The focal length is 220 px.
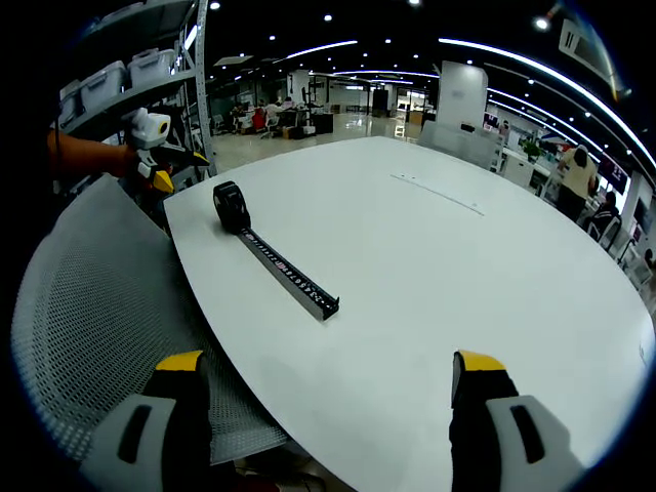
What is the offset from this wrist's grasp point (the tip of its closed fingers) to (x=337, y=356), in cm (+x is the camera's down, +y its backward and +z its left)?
(4.5, -8.3, -0.3)

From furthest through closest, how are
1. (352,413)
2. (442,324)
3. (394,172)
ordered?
1. (394,172)
2. (442,324)
3. (352,413)

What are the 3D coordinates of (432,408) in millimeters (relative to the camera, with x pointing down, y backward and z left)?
(153, -157, -100)

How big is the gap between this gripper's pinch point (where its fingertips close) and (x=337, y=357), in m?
0.095

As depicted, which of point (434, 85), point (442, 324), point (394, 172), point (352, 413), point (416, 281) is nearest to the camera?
point (352, 413)

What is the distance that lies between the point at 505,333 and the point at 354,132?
206.87 inches

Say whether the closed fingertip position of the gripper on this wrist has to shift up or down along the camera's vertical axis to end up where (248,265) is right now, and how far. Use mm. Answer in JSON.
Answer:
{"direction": "up", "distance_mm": 43}

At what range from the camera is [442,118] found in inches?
177.97

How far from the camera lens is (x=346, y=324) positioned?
23.9 cm

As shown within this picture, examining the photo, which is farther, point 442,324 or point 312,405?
point 442,324

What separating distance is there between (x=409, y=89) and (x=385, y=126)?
6.106 ft

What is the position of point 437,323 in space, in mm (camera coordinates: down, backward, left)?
(86, -235, -130)

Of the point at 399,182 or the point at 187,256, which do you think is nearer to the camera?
the point at 187,256

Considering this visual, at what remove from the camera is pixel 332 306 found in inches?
9.55

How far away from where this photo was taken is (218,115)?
16.806 feet

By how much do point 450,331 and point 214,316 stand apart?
0.964 ft

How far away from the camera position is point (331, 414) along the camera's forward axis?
0.161 m

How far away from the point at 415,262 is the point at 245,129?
6.303 meters

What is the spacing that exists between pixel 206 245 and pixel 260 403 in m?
0.288

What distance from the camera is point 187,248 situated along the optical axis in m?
0.342

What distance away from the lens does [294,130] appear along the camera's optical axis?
4.475 m

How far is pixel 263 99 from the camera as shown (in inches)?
214.20

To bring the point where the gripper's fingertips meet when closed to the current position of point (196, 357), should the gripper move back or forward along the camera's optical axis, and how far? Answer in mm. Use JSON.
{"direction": "back", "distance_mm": 39}

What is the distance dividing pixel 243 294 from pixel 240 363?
0.321 feet

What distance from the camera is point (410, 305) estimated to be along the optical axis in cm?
25.7

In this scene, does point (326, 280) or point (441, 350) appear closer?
point (441, 350)

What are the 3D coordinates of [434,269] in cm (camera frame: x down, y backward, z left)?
(2.4, -30.5, -15.7)
